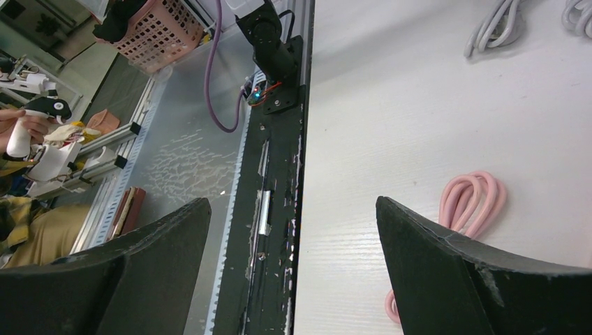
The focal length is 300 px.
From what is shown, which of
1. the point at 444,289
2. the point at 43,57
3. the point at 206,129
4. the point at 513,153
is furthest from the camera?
the point at 43,57

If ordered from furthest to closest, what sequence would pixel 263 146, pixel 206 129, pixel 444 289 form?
1. pixel 206 129
2. pixel 263 146
3. pixel 444 289

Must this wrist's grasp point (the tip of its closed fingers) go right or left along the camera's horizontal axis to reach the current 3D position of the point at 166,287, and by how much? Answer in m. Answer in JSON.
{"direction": "left", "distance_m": 0.041}

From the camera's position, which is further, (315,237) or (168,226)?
(315,237)

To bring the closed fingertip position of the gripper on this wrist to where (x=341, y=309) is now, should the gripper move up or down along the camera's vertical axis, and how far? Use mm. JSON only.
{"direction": "down", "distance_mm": 136}

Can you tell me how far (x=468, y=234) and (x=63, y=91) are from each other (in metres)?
5.087

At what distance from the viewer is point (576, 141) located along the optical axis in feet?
0.954

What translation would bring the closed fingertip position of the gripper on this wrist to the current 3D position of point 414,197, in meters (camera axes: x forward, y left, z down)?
(0.196, -0.139, 0.016)

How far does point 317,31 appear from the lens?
0.615 meters

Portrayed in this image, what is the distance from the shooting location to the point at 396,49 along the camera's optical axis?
0.475 m

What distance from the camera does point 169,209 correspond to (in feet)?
1.852

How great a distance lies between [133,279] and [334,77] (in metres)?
0.488

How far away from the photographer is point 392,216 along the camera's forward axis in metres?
0.123

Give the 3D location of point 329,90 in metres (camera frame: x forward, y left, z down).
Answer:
(0.509, -0.059, -0.132)

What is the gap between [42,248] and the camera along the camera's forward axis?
2.725 feet

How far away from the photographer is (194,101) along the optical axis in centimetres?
72.7

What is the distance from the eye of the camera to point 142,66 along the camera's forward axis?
0.916 m

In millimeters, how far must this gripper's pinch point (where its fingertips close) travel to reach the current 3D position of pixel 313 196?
270

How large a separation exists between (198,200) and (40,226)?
1.031 m

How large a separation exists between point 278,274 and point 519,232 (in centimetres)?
26.4

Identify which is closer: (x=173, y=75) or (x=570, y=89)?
(x=570, y=89)

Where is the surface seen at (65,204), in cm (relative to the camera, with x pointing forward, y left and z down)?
(89.3, 68.5, 10.8)

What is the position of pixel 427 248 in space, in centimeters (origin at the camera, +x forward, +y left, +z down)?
(9.0, -4.0, 2.4)

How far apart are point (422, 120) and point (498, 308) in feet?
1.195

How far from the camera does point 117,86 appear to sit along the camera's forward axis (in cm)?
372.2

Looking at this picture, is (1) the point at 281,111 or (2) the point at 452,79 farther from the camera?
(1) the point at 281,111

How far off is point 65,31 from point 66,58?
423 millimetres
